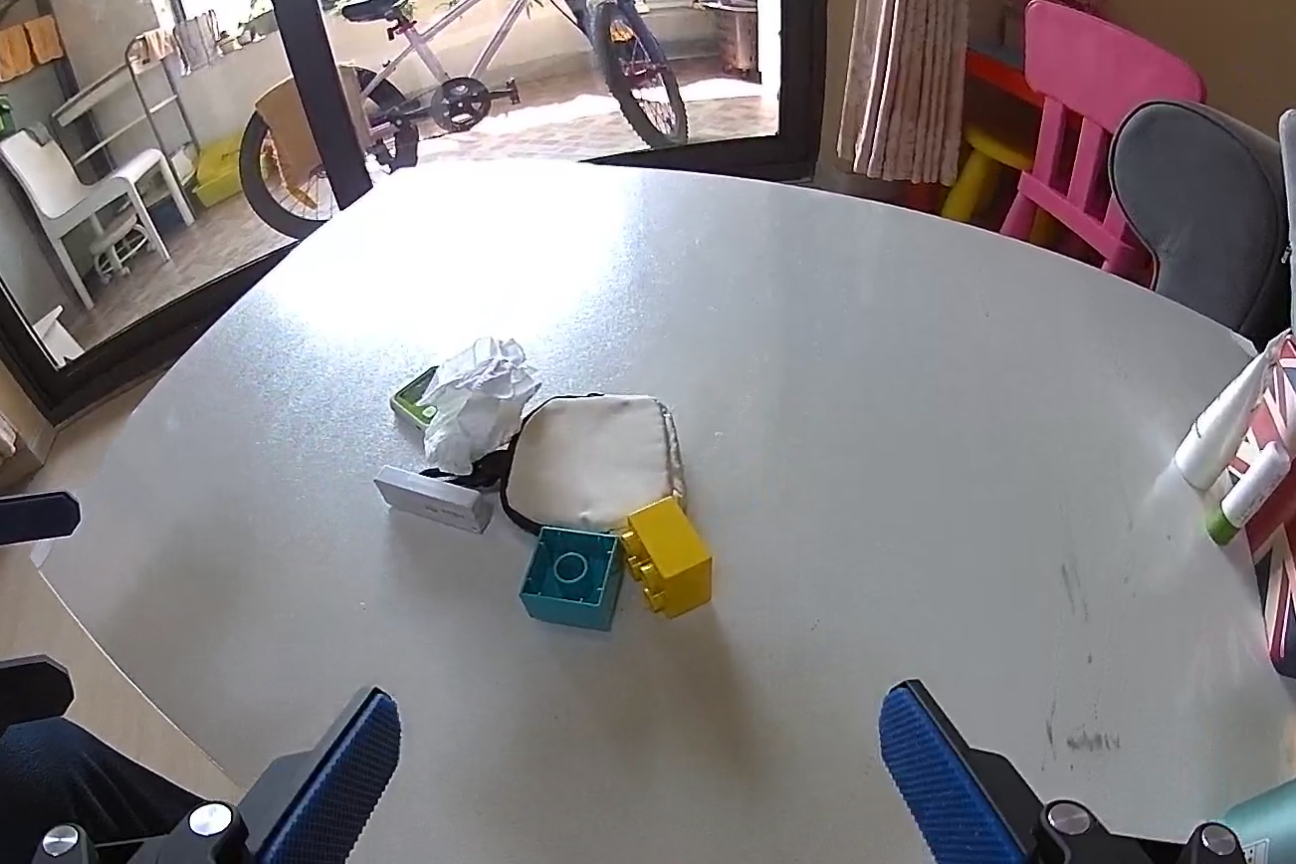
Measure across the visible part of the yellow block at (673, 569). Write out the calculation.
Actual size ≈ 4.4 cm
Edges: (641, 509), (695, 609)
Apparent size = √((695 - 641)² + (609 - 509)²) = 114 px
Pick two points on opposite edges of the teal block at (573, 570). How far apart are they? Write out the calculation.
Actual size ≈ 3.7 cm
Edges: (564, 626), (580, 530)
Apparent size = √((580 - 564)² + (626 - 530)²) = 97 px
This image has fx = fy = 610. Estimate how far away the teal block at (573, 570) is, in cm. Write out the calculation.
Depth = focal length · actual size / apparent size = 610 · 3.7 / 97 = 23.3 cm
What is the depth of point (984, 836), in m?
0.069
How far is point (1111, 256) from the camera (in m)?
0.724
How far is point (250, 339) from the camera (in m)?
0.393
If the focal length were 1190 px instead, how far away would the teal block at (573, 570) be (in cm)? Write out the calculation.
Depth = focal length · actual size / apparent size = 1190 · 3.7 / 97 = 45.4 cm
